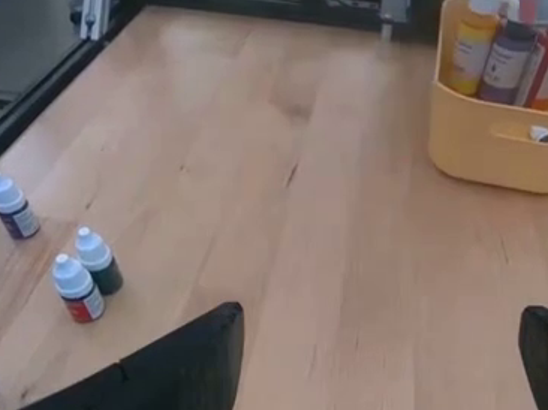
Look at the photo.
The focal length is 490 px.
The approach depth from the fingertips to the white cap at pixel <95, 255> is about 16 centimeters.
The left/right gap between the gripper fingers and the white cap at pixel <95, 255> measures 15 centimeters to the left.
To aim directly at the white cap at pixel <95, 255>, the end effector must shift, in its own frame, down.
